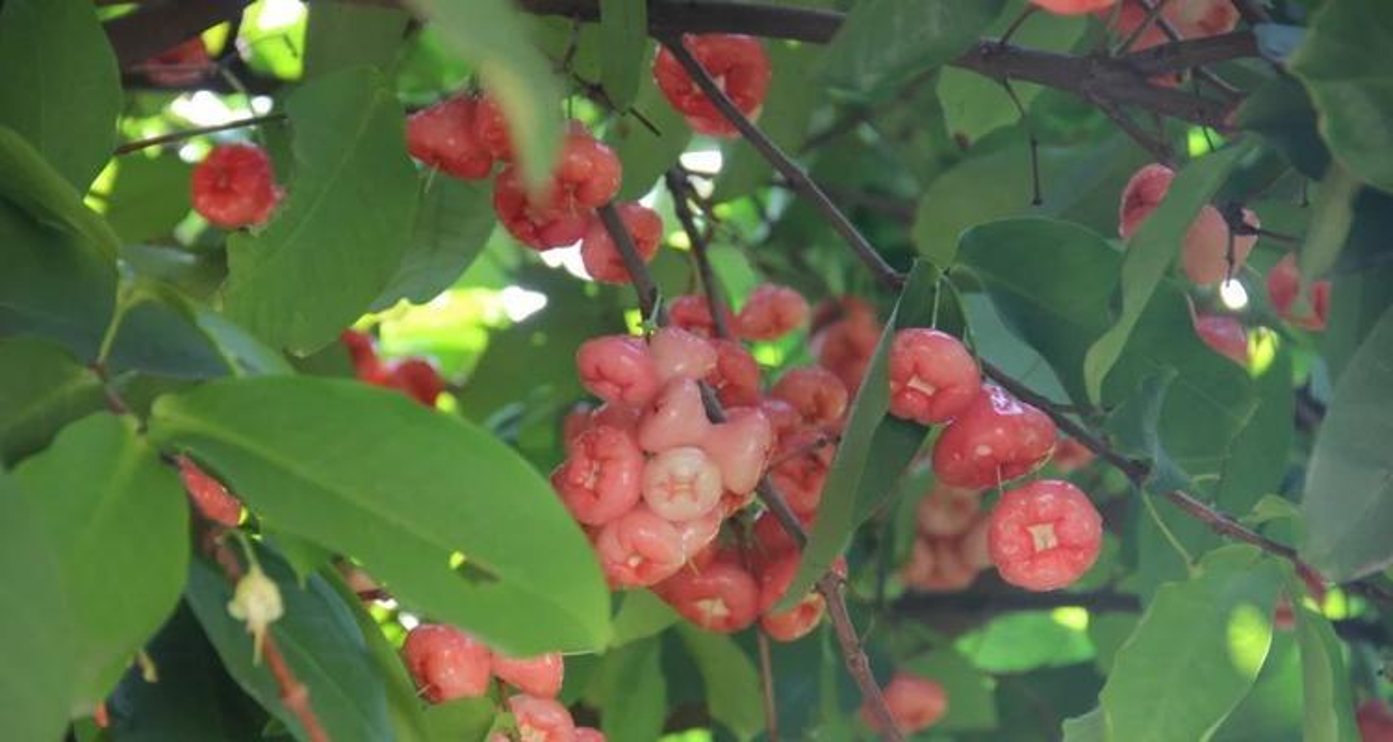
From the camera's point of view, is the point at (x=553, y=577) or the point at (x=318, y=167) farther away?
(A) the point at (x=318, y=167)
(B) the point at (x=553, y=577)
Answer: (A) the point at (x=318, y=167)
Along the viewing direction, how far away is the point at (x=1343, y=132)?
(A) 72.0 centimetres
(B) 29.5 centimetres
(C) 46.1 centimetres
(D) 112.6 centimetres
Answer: (D) 112.6 centimetres
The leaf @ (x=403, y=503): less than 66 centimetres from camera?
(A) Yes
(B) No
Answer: (B) No
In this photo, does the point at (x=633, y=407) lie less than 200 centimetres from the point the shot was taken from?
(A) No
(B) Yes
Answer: (B) Yes
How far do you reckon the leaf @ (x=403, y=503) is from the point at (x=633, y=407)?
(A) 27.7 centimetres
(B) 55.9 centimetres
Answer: (A) 27.7 centimetres
